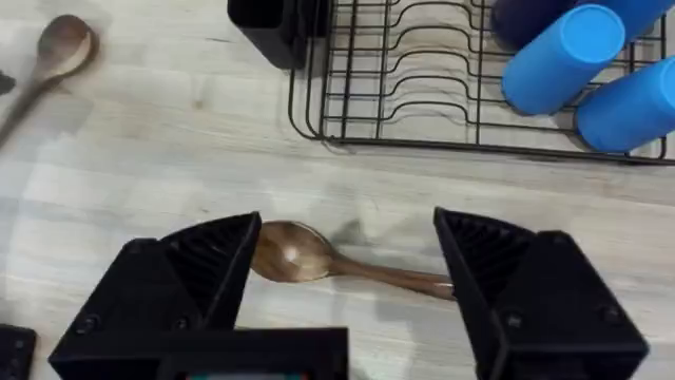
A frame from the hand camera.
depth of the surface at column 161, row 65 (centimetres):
48.3
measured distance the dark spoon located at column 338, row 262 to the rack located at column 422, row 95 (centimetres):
21.3
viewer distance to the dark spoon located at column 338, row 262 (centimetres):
41.7
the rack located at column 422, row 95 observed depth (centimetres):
44.7
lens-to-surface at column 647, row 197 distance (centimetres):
41.2
